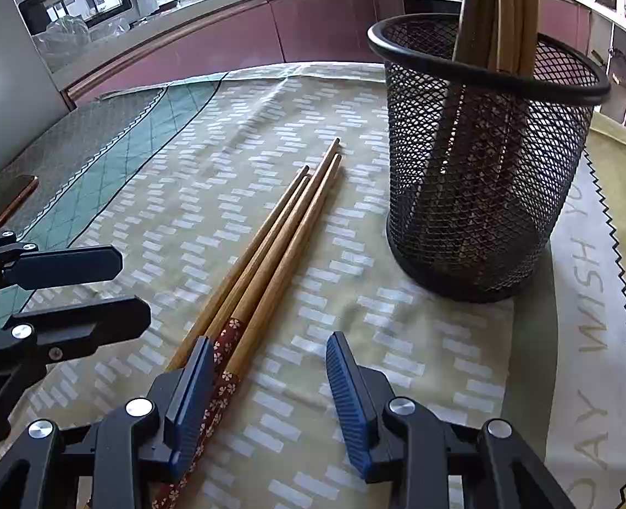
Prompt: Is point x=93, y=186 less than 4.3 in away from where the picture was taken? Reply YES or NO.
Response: NO

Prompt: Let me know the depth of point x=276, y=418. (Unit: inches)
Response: 4.4

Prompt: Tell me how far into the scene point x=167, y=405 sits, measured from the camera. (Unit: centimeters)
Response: 7.7

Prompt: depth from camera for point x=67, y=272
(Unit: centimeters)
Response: 12.7

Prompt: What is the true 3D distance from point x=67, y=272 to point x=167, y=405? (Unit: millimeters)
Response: 97

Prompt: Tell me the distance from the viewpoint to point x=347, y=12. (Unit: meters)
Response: 1.323

